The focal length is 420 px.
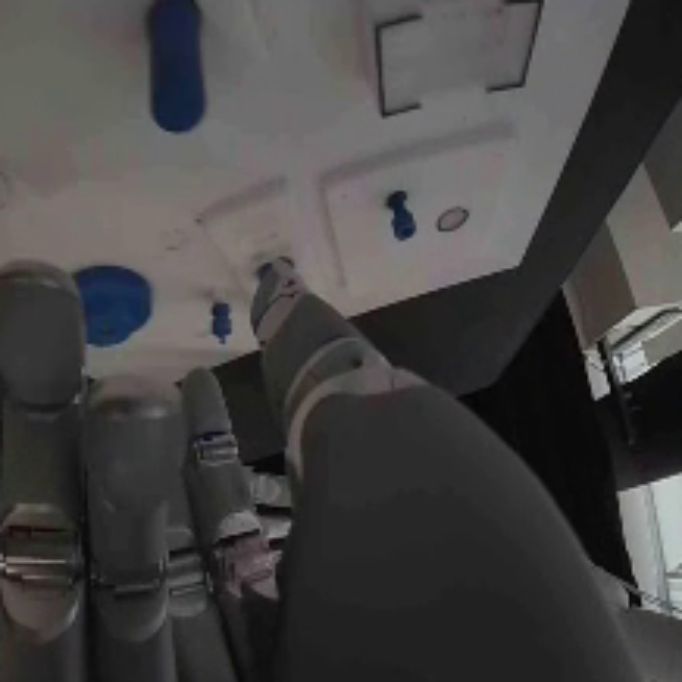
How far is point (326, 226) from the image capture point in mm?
254

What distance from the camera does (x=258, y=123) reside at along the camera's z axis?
18.1 cm

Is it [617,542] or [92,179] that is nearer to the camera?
[92,179]

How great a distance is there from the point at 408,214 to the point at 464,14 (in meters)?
0.103

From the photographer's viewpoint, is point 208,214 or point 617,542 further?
point 617,542

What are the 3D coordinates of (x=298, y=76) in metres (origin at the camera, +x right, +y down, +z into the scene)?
(-0.016, -0.089, 0.167)

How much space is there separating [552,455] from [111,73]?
1543mm

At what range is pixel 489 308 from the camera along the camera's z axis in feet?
1.454

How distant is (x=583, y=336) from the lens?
4.859 feet

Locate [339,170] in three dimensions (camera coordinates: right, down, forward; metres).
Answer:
(0.000, -0.072, 0.221)

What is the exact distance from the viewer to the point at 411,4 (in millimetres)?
137

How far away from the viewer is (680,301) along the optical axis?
131.6cm

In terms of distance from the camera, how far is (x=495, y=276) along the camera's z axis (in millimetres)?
381

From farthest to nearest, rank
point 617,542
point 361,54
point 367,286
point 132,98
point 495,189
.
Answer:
1. point 617,542
2. point 367,286
3. point 495,189
4. point 361,54
5. point 132,98

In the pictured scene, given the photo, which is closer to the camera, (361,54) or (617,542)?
(361,54)

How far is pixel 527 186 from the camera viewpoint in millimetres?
272

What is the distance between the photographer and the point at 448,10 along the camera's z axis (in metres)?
0.140

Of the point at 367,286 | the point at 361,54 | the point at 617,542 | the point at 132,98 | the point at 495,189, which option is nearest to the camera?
the point at 132,98

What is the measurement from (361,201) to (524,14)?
0.120m

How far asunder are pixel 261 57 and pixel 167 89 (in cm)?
4.8

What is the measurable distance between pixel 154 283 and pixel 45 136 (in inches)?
4.81

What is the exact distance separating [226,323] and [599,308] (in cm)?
152.6

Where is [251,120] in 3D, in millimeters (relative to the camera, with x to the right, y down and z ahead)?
(-38, -79, 179)
